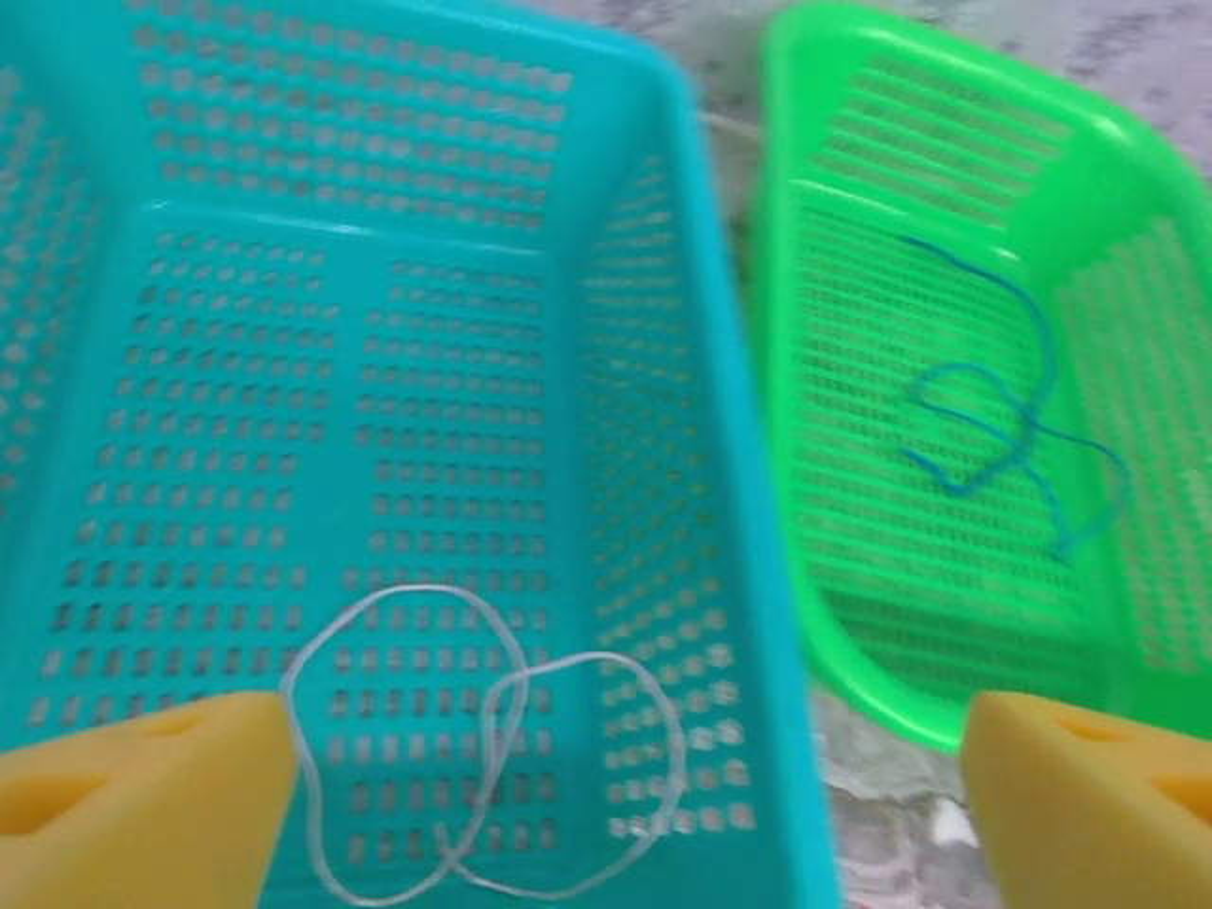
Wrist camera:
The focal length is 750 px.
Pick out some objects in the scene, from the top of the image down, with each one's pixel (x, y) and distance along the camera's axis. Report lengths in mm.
1. teal plastic basket: [307, 309]; 324 mm
2. green plastic basket: [917, 599]; 342 mm
3. white string: [504, 703]; 270 mm

